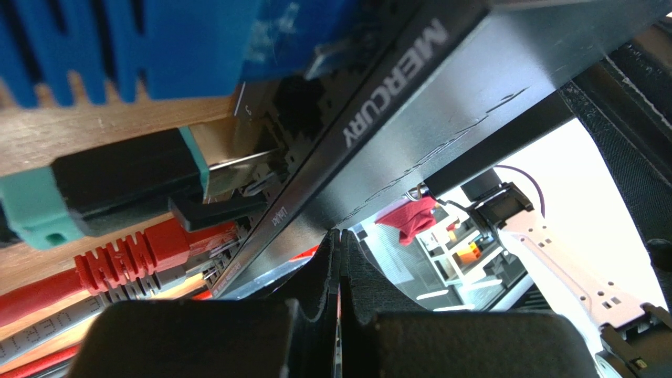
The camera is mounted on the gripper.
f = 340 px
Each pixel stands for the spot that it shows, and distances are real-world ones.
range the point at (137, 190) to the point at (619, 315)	18.2 inches
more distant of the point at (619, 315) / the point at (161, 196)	the point at (619, 315)
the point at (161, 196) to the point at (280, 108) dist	1.2 inches
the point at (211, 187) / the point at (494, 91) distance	2.7 inches
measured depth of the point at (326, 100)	2.6 inches
